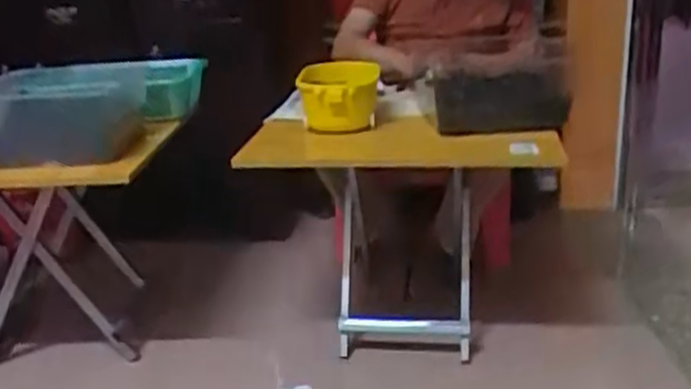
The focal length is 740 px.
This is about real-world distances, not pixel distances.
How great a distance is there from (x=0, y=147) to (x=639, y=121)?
190.5 centimetres

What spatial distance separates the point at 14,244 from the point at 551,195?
6.044 feet

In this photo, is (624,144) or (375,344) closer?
(375,344)

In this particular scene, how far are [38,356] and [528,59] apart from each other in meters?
1.409

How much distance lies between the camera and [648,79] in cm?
227.3

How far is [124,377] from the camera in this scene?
1.666 metres

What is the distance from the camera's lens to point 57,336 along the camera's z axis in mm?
1628

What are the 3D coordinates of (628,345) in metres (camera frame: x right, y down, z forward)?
(0.652, 0.348, 1.697)

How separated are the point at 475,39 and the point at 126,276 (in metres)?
0.990

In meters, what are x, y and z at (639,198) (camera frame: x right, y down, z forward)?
(0.935, 0.014, 2.344)

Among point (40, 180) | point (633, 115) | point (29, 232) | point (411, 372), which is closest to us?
point (40, 180)

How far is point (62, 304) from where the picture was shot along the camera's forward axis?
1.595 m

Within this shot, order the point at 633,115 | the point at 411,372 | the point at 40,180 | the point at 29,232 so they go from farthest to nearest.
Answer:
the point at 633,115, the point at 411,372, the point at 29,232, the point at 40,180

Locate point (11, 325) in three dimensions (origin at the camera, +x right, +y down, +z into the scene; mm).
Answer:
(-734, 289, 1620)

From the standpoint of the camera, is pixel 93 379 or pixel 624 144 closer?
pixel 93 379

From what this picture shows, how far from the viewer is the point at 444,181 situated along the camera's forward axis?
5.093 feet

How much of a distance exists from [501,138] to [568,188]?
1403 millimetres

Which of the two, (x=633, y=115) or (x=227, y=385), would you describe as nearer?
(x=227, y=385)

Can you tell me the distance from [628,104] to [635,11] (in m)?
0.289

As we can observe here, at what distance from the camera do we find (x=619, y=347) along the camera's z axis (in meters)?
1.694

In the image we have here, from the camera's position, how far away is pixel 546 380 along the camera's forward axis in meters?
1.689

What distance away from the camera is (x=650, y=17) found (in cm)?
230.4

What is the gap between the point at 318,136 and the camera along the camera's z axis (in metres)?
1.523
